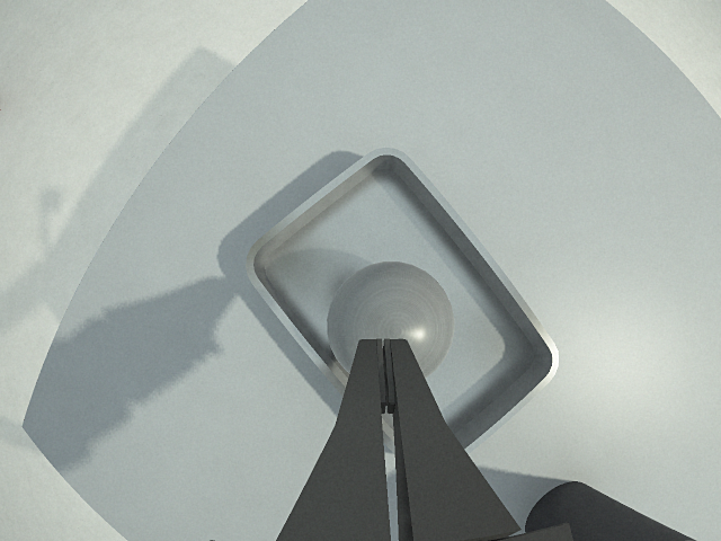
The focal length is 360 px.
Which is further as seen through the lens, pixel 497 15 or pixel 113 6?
pixel 113 6

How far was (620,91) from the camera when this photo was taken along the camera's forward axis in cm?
21.0

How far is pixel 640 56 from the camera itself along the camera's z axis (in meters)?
0.21

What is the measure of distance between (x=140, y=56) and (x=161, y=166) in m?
1.14

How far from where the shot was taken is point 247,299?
7.77 inches

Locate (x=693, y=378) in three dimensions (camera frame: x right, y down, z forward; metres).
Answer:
(0.270, 0.087, 0.195)

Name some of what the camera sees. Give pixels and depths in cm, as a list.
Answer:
- tray [430, 239]: 19.7 cm
- ball [391, 313]: 13.7 cm

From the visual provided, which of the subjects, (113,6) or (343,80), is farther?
(113,6)

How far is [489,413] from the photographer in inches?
7.19

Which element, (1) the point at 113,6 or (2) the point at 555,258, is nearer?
(2) the point at 555,258

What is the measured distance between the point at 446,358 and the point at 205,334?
0.14m

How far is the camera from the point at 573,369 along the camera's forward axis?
7.70 inches

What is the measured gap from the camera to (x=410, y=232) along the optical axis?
197 mm

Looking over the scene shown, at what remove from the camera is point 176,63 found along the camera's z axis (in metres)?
0.90

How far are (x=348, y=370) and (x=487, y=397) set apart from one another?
9.3 centimetres

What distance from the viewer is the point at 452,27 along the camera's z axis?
21.1cm

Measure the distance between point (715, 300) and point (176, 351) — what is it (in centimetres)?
41.4

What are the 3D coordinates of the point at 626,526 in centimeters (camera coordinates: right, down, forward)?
(13.8, 13.3, 11.6)
